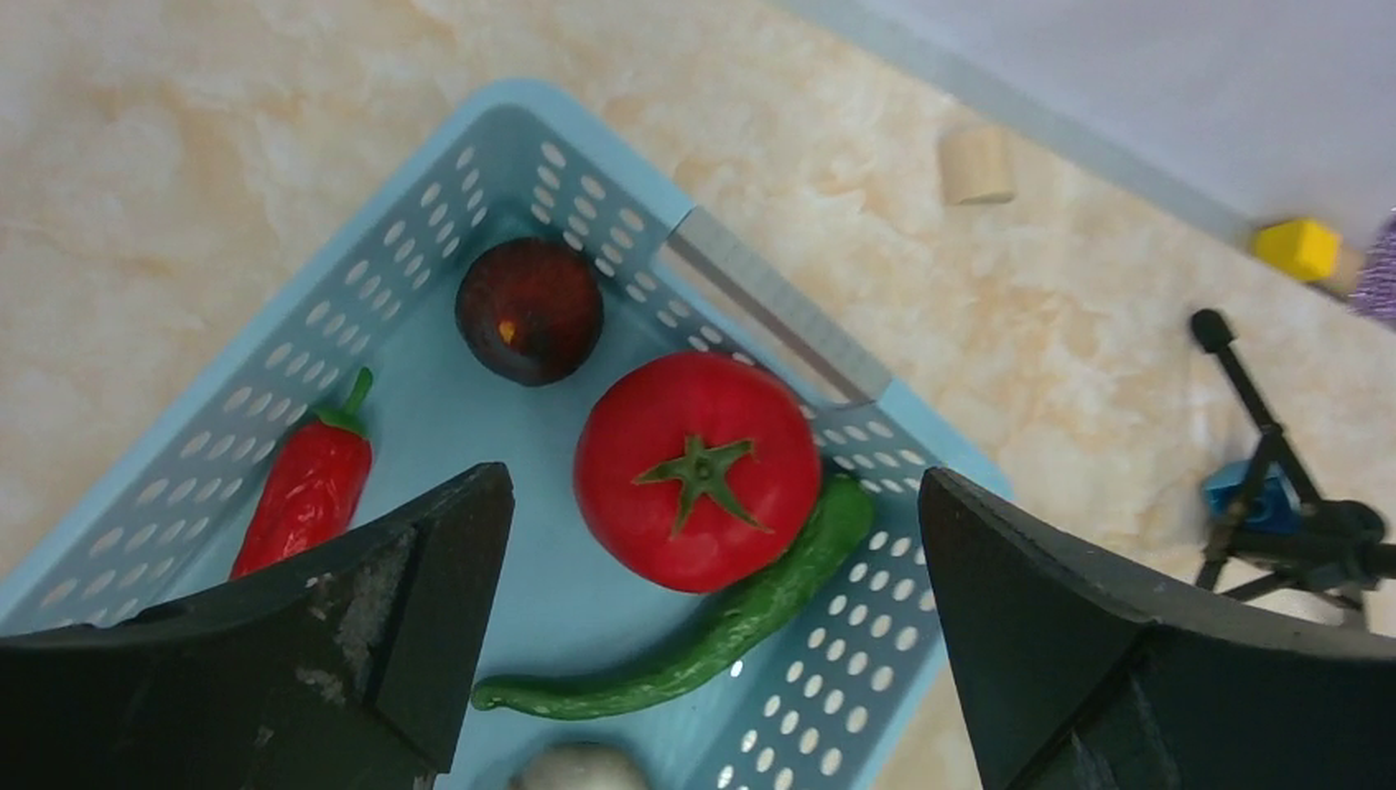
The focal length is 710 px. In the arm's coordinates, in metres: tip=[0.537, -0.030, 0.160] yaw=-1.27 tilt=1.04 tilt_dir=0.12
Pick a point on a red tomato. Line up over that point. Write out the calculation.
Red tomato: at (695, 435)
Where the gripper would land: (642, 489)
Gap right in the image ~ 0.015 m
Gap up in the image ~ 0.016 m
Image right, in the arm's axes = (cos(yaw), sin(yaw)) = (cos(-1.27), sin(-1.27)) = (0.296, -0.955)
Image up, in the arm's axes = (-sin(yaw), cos(yaw)) = (0.955, 0.296)
Move = gap right * image right + gap up * image up = 0.015 * (0.296, -0.955) + 0.016 * (0.955, 0.296) = (0.020, -0.010) m
Goal = tip + move = (0.537, -0.030) + (0.020, -0.010) = (0.557, -0.040) m
Distance to move = sqrt(0.020**2 + (-0.010)**2) = 0.022 m
Lined up to begin with (within 0.02 m)? 0.022 >= 0.02, so no
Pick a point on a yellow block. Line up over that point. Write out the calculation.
Yellow block: at (1296, 246)
Where the gripper would land: (642, 489)
Gap right in the image ~ 0.371 m
Gap up in the image ~ 0.134 m
Image right, in the arm's axes = (cos(yaw), sin(yaw)) = (cos(-1.27), sin(-1.27)) = (0.296, -0.955)
Image up, in the arm's axes = (-sin(yaw), cos(yaw)) = (0.955, 0.296)
Move = gap right * image right + gap up * image up = 0.371 * (0.296, -0.955) + 0.134 * (0.955, 0.296) = (0.238, -0.315) m
Goal = tip + move = (0.537, -0.030) + (0.238, -0.315) = (0.775, -0.345) m
Distance to move = sqrt(0.238**2 + (-0.315)**2) = 0.395 m
Lined up to begin with (within 0.02 m)? 0.395 >= 0.02, so no
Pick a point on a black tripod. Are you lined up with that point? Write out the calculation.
Black tripod: at (1330, 560)
Where the gripper would land: (642, 489)
Gap right in the image ~ 0.287 m
Gap up in the image ~ -0.028 m
Image right, in the arm's axes = (cos(yaw), sin(yaw)) = (cos(-1.27), sin(-1.27)) = (0.296, -0.955)
Image up, in the arm's axes = (-sin(yaw), cos(yaw)) = (0.955, 0.296)
Move = gap right * image right + gap up * image up = 0.287 * (0.296, -0.955) + (-0.028) * (0.955, 0.296) = (0.058, -0.282) m
Goal = tip + move = (0.537, -0.030) + (0.058, -0.282) = (0.595, -0.312) m
Distance to move = sqrt(0.058**2 + (-0.282)**2) = 0.288 m
Lined up (within 0.02 m)? 0.288 >= 0.02, so no
